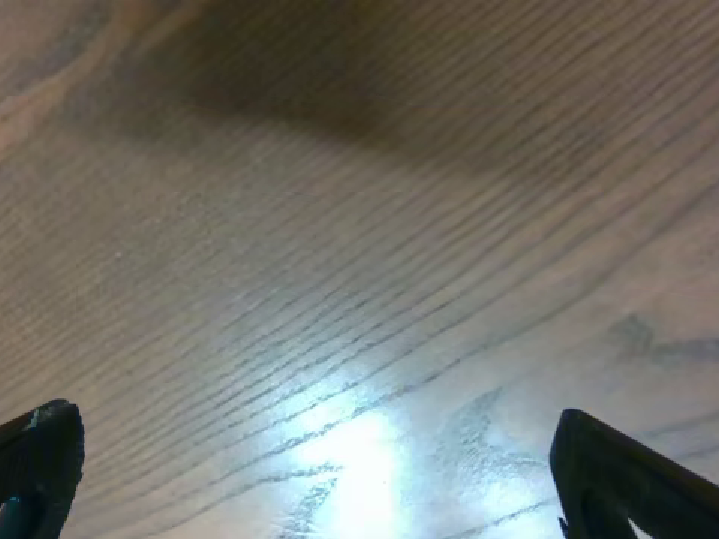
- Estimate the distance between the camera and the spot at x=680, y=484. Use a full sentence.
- The camera sees the spot at x=680, y=484 at a depth of 0.069 meters.
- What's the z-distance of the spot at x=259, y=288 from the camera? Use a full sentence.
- From the lens, the spot at x=259, y=288 is about 0.188 meters away.
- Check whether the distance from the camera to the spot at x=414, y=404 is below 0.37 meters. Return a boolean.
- true
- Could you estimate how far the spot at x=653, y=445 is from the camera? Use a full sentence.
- The spot at x=653, y=445 has a depth from the camera of 0.204 meters.
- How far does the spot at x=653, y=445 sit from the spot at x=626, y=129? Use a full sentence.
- The real-world distance between the spot at x=626, y=129 and the spot at x=653, y=445 is approximately 0.124 meters.
